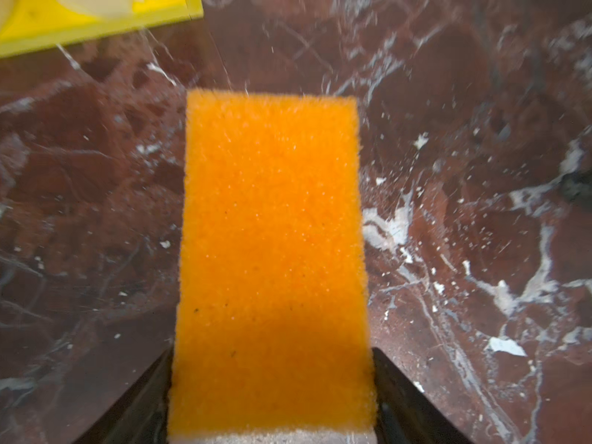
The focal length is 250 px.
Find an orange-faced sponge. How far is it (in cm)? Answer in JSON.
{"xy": [272, 364], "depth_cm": 8.3}
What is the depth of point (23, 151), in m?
0.188
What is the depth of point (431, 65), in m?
0.223
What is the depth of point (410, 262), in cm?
19.0
